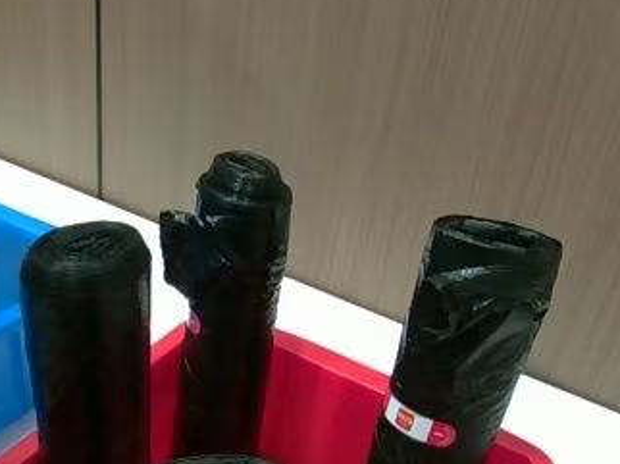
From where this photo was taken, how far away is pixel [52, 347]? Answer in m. 0.228 m.
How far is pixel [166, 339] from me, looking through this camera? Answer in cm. 35.4 cm.
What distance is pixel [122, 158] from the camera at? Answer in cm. 59.9 cm.
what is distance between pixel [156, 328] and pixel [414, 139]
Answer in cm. 19.9 cm.
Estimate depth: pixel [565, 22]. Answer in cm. 41.5 cm.
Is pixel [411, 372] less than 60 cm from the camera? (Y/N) Y.
